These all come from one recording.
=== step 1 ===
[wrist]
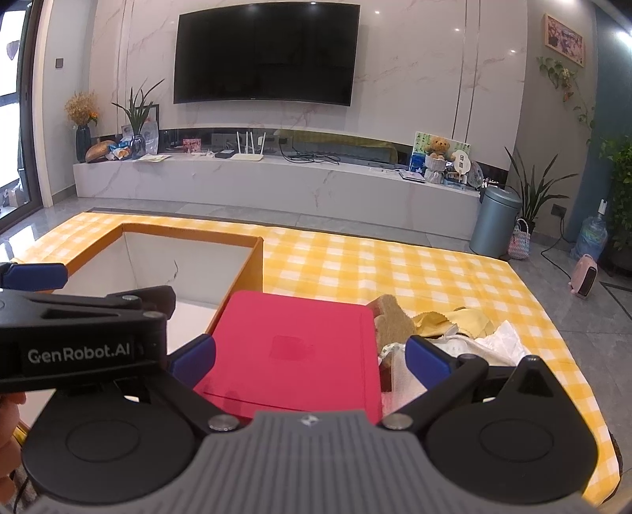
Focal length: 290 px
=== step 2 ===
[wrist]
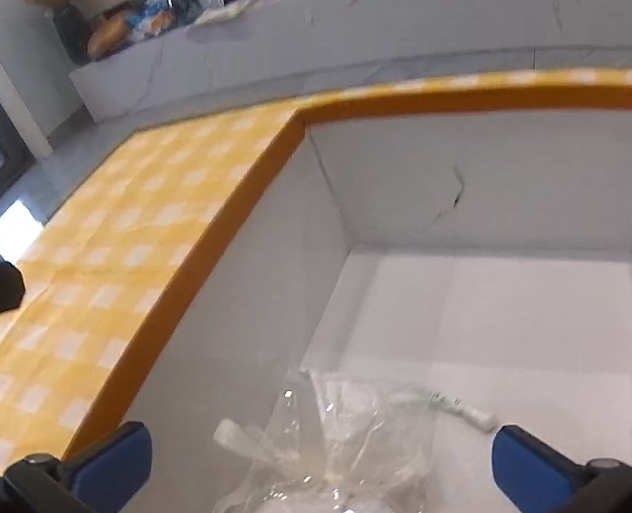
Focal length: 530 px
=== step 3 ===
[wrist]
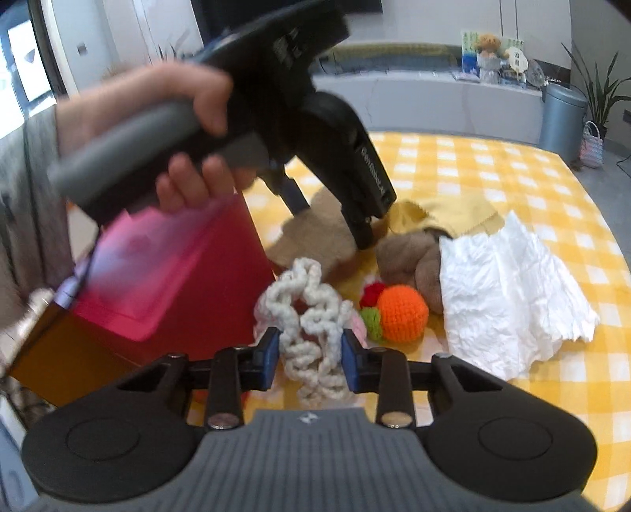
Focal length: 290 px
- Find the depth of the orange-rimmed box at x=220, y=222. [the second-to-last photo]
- 0.24 metres.
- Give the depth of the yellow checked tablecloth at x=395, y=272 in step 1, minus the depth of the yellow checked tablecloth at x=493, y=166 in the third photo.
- 0.15 metres.
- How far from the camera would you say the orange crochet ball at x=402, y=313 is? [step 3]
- 0.21 metres.
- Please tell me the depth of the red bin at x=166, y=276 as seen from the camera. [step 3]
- 0.15 metres.
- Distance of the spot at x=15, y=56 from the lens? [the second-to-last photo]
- 2.20 metres.
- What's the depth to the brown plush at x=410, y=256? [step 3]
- 0.23 metres.
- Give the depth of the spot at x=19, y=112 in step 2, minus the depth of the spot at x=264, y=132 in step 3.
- 2.15 metres.
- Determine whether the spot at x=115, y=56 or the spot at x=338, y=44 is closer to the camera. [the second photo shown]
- The spot at x=338, y=44.
